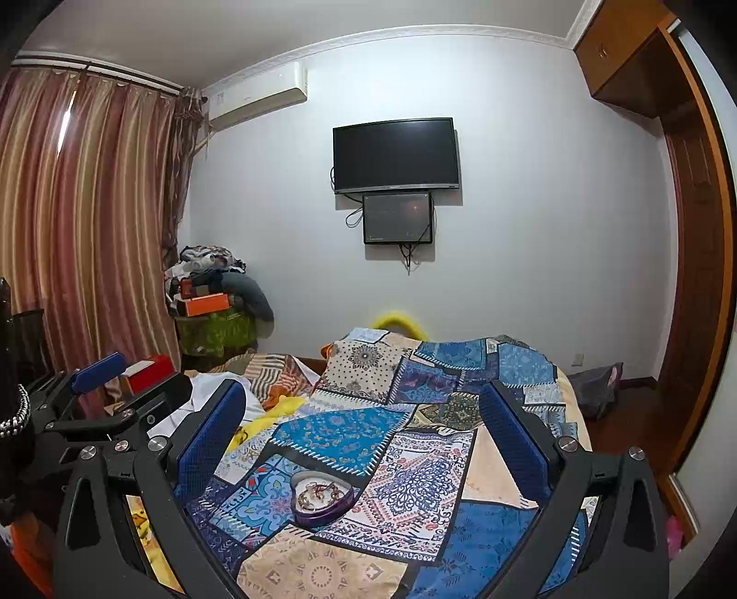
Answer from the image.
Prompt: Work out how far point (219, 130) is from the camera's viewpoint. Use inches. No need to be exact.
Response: About 73 inches.

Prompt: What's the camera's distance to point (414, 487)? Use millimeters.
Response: The depth is 354 millimeters.

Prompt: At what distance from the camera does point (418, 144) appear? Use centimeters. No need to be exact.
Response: About 143 centimeters from the camera.

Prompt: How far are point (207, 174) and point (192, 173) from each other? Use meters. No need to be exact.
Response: About 0.22 meters.

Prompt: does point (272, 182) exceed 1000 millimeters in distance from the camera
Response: yes

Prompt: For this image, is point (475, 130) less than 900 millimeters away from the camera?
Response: no

